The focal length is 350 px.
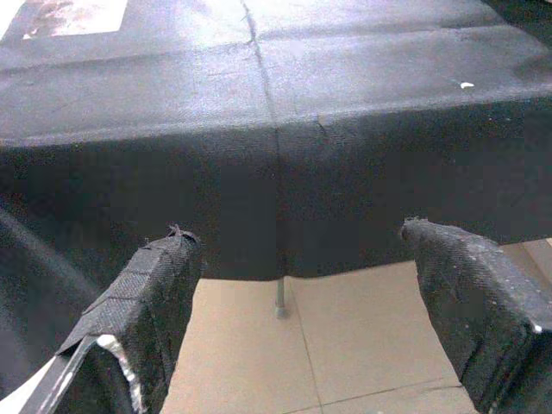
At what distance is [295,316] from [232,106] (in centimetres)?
67.4

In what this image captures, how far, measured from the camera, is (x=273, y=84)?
10.06 inches

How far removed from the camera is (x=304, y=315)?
32.72 inches

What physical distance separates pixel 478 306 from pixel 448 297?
1.1 cm

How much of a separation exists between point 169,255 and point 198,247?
0.69 inches

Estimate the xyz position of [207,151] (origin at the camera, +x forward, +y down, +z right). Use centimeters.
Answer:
(23.2, -3.6, -4.7)

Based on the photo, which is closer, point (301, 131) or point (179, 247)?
point (179, 247)

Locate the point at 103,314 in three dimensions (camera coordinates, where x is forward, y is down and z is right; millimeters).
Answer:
(63, 20, -32)

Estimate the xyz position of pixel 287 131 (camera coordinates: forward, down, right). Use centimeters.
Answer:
(22.9, -4.8, 0.5)

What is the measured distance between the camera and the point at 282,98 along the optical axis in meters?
0.24

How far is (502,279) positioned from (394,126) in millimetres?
183

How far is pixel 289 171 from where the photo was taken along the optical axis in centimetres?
24.1

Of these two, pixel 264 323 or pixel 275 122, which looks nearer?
pixel 275 122

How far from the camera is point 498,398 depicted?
6.7 cm

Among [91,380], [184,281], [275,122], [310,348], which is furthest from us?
[310,348]

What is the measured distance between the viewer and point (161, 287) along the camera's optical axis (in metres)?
0.07

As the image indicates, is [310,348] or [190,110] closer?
[190,110]

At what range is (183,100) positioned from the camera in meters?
0.25

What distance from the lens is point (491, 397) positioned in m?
0.07

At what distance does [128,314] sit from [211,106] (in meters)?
0.20

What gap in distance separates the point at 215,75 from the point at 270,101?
5.6 cm

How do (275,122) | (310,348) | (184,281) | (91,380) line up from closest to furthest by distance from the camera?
1. (91,380)
2. (184,281)
3. (275,122)
4. (310,348)

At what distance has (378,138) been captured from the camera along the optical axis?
0.23 m
